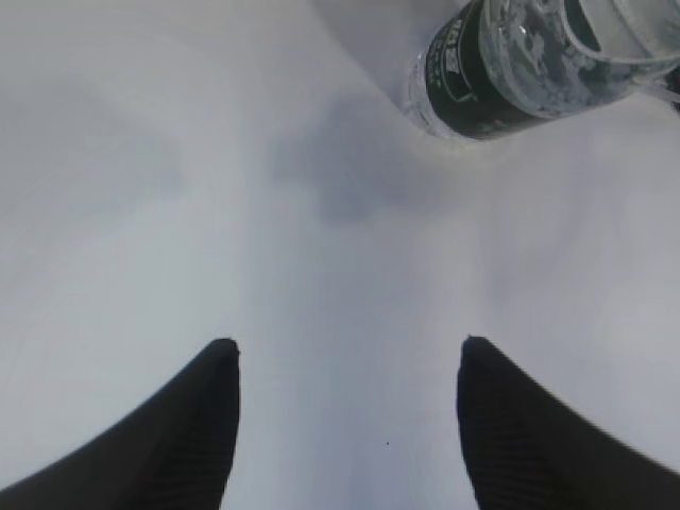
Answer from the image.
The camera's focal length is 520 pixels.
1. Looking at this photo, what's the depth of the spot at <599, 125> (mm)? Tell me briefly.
Depth: 298 mm.
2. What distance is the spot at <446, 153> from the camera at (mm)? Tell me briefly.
Looks like 279 mm.
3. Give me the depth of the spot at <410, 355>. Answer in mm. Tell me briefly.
I'd say 278 mm.
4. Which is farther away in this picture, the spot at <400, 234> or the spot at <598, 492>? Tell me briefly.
The spot at <400, 234> is the farther one.
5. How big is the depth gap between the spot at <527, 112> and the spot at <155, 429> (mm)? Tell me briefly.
Depth difference is 115 mm.
